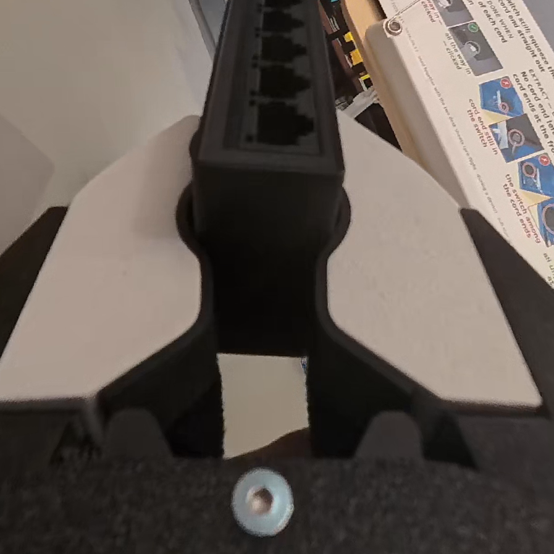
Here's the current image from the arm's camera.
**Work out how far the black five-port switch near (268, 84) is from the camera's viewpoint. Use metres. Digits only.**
0.091

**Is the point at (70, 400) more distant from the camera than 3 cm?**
Yep

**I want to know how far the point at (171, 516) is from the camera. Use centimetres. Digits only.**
5.5

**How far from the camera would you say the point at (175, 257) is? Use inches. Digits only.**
3.3

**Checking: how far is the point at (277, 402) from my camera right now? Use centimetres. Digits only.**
27.8

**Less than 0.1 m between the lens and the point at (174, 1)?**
Nope

